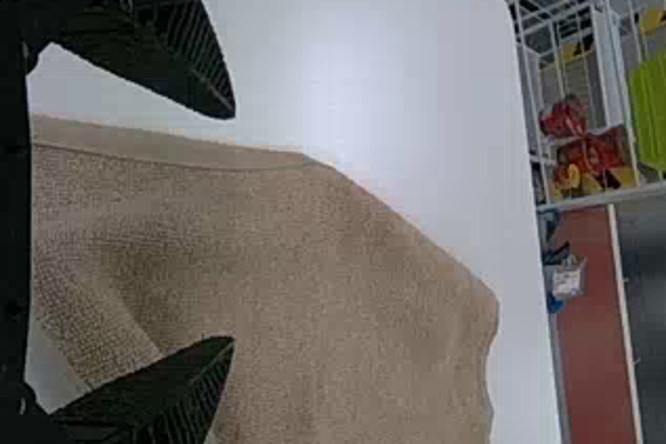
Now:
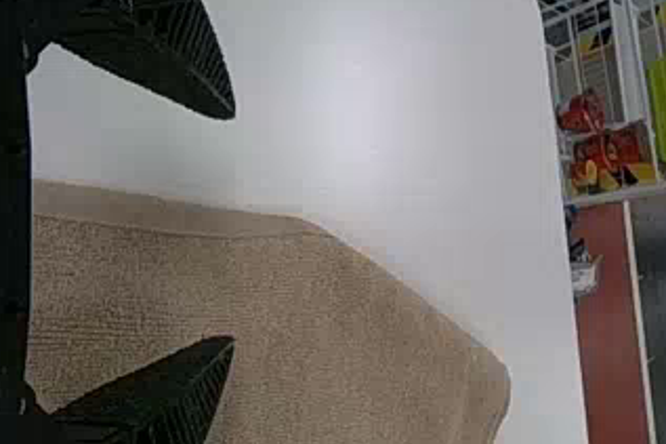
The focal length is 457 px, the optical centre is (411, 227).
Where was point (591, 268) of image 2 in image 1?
[576, 270]
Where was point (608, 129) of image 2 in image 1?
[590, 133]
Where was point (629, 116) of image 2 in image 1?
[610, 121]
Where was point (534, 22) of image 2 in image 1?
[506, 29]
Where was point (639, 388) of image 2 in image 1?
[626, 390]
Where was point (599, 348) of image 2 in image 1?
[586, 350]
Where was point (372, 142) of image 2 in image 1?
[340, 145]
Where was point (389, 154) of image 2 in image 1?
[357, 157]
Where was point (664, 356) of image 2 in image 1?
[651, 358]
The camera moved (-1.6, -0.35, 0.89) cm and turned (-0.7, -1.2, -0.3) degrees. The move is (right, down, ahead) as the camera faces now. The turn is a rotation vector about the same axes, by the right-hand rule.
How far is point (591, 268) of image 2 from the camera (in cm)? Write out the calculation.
Same point in image 1: (576, 270)
Lens distortion: small
With the camera's turn undone = (576, 270) rotated by (0.7, 1.2, 0.3) degrees = (587, 266)
Disparity in x = 587 - 591 = -4 px, too small to triangulate
Depth ≈ 202.5 cm
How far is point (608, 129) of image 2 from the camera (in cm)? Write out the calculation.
Same point in image 1: (590, 133)
Lens distortion: small
With the camera's turn undone = (590, 133) rotated by (0.7, 1.2, 0.3) degrees = (602, 127)
Disparity in x = 602 - 608 = -6 px, too small to triangulate
Depth ≈ 143.7 cm
